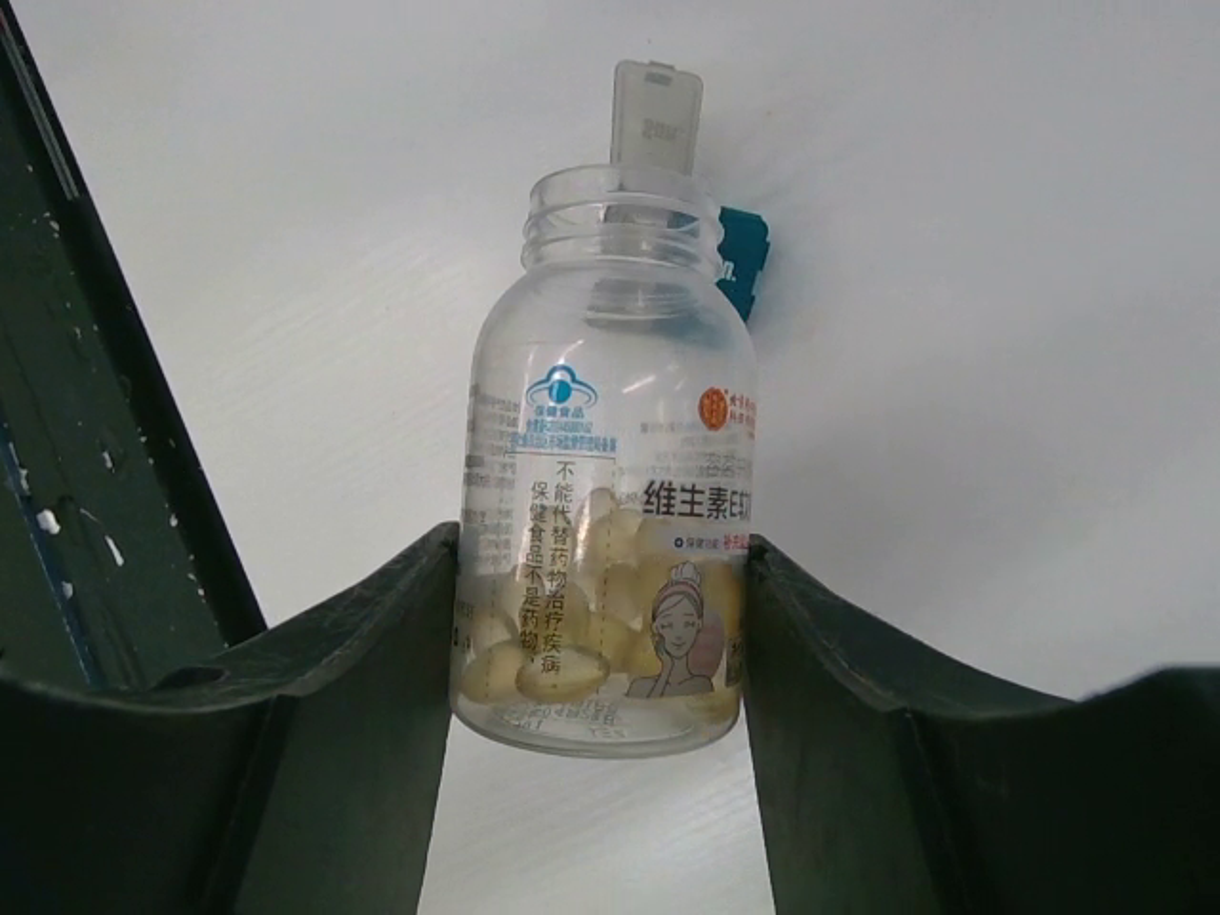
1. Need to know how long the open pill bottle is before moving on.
Probably 9.2 cm.
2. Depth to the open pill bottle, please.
It's roughly 11.0 cm from the lens.
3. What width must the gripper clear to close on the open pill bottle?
4.7 cm or so.
